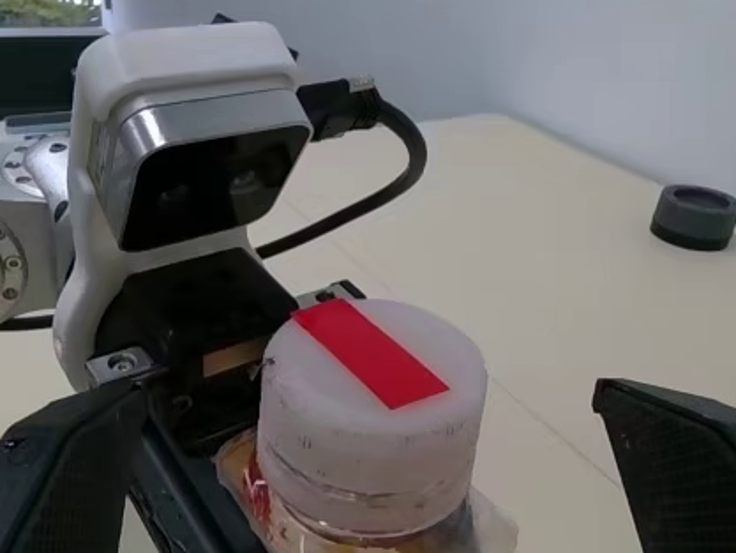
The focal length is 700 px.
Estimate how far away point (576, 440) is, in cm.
37.0
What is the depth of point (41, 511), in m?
0.067
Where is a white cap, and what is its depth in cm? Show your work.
Location: (364, 467)
Edges: (262, 406), (479, 427)
Apparent span = √((479 - 262)² + (427 - 406)²) = 218 px
Real span ≈ 3.4 cm
Distance from the camera = focal length × real span / apparent span = 700 × 3.4 / 218 = 10.9 cm
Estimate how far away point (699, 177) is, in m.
0.676
